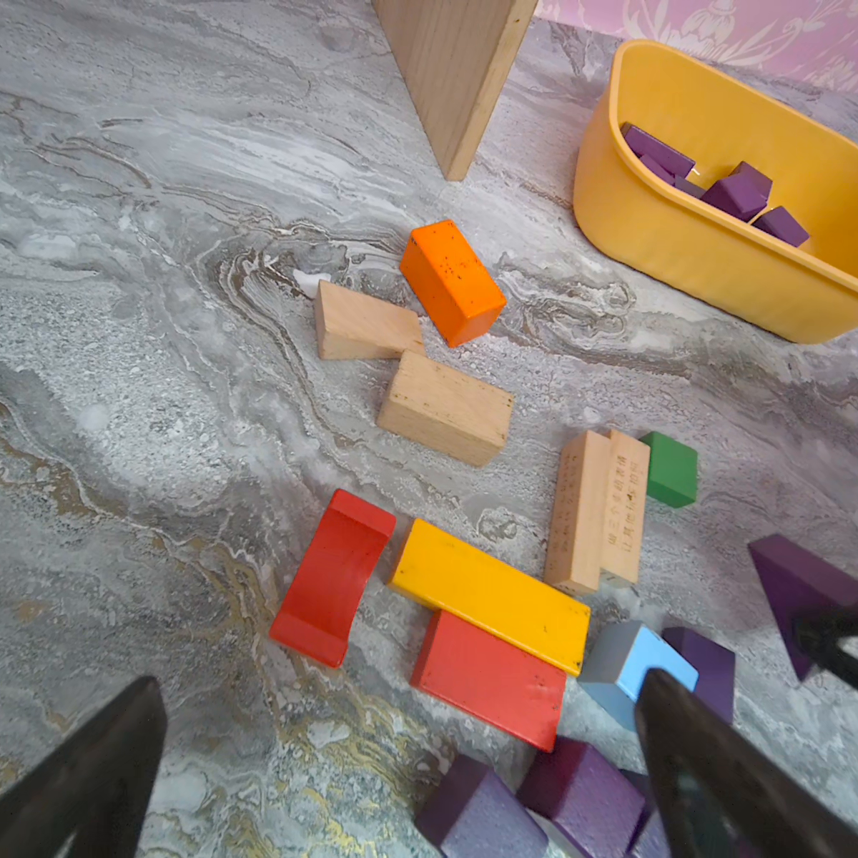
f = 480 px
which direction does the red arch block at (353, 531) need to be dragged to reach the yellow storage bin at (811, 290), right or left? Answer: Right.
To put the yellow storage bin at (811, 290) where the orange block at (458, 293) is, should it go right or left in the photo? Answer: Left.
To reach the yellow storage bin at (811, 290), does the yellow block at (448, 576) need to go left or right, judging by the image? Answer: Right.
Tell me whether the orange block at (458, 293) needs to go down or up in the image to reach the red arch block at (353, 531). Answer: Down.
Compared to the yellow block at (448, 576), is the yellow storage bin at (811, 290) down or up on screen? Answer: Up.
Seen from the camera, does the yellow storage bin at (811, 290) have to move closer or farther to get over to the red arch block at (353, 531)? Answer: Closer.
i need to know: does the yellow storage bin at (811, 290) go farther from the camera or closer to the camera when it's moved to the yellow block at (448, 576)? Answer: Closer.
